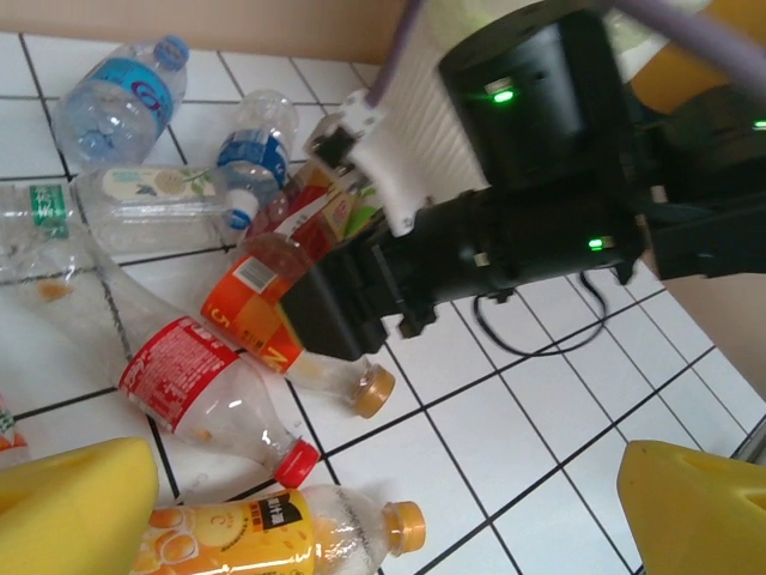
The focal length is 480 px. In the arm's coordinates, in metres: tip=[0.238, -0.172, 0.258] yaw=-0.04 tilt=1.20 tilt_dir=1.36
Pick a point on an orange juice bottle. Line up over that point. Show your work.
Orange juice bottle: pixel (253, 540)
Spot straight below the gripper: below the picture
Gap right in the picture ≈ 0.009 m
Gap up in the picture ≈ 0.023 m
Picture right, in the arm's axes = (cos(yaw), sin(yaw)) = (cos(-0.04), sin(-0.04)) = (0.999, -0.040)
Picture up, in the arm's axes = (-sin(yaw), cos(yaw)) = (0.040, 0.999)
Move = gap right * picture right + gap up * picture up = 0.009 * (0.999, -0.040) + 0.023 * (0.040, 0.999) = (0.010, 0.023) m
New position = tip + move = (0.238, -0.172) + (0.010, 0.023) = (0.248, -0.149) m
Distance to move = sqrt(0.010^2 + 0.023^2) = 0.025 m
Lined up already (within 0.02 m)? 0.025 >= 0.02, so no
